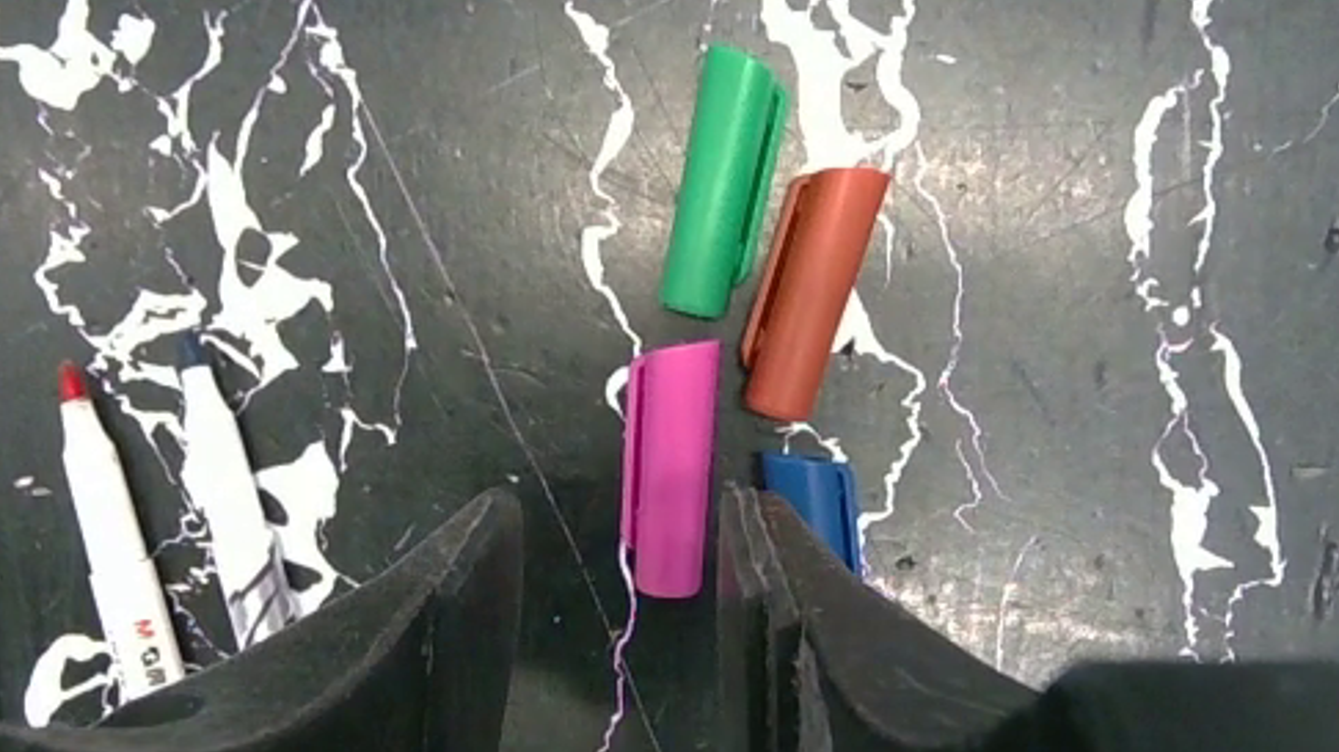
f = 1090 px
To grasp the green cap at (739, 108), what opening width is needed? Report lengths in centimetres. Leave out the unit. 1.4
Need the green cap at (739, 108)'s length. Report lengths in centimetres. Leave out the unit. 4.1
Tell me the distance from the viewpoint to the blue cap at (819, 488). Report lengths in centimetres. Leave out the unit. 17.3
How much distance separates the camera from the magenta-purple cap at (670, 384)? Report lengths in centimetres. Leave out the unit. 17.3
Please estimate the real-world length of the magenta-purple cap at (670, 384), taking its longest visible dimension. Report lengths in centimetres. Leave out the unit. 4.1
